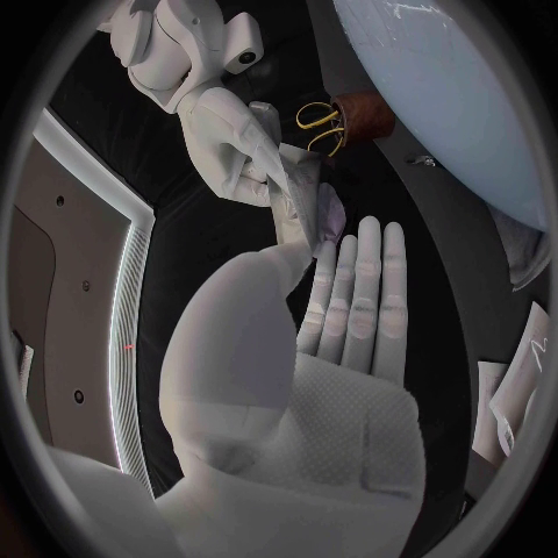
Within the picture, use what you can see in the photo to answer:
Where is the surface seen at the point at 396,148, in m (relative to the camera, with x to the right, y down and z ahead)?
(0.232, -0.210, 0.222)

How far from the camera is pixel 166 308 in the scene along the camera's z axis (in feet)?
2.96

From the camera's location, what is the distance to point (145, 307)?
1016 mm

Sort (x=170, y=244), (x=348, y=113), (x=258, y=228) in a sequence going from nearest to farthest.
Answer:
(x=348, y=113) < (x=258, y=228) < (x=170, y=244)

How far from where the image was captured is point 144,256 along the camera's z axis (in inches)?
46.17

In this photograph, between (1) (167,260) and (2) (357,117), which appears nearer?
(2) (357,117)

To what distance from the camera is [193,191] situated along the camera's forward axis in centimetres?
110.2

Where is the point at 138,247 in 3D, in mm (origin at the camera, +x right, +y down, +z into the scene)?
(-1320, -244, 1119)

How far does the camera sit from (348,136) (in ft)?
0.75

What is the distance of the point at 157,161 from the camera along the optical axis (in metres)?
0.92

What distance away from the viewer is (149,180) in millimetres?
1033

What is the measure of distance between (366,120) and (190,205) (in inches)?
49.02

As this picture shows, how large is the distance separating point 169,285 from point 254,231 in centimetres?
70.9

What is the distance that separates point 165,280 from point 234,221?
653mm

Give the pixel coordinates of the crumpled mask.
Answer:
(306,201)

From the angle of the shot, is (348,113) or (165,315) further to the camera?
(165,315)

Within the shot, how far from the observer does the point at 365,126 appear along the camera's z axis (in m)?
0.21

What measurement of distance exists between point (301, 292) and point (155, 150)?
4.526 feet
